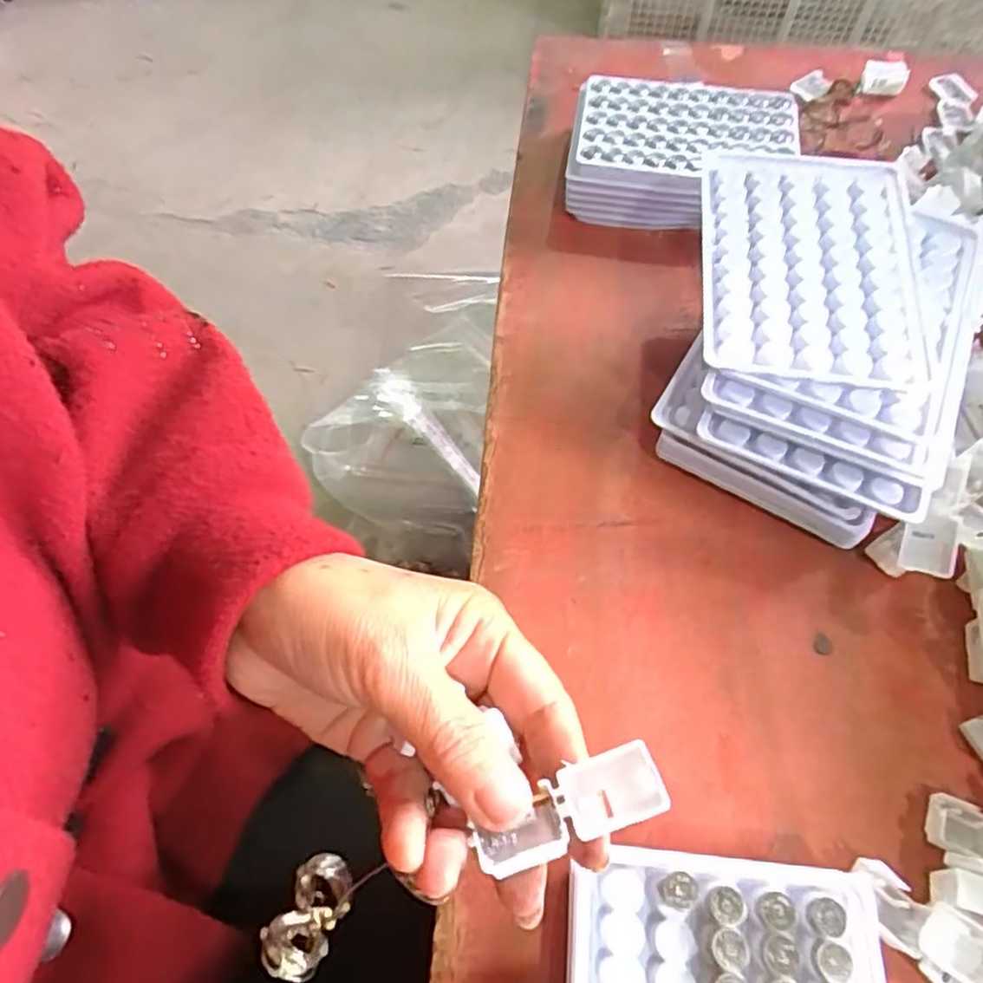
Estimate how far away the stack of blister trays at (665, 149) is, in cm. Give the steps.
Edges: (571, 134), (800, 152)
True span ≈ 13.2 cm
Span in pixels = √((800 − 571)² + (152 − 134)²) = 230 px
Focal length ≈ 680 px
Depth = focal length × true span / span in pixels = 680 × 13.2 / 230 = 39.0 cm
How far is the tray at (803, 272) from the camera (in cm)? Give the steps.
Edges: (817, 157), (817, 382)
True span ≈ 9.8 cm
Span in pixels = 382 − 157 = 225 px
Depth = focal length × true span / span in pixels = 680 × 9.8 / 225 = 29.6 cm
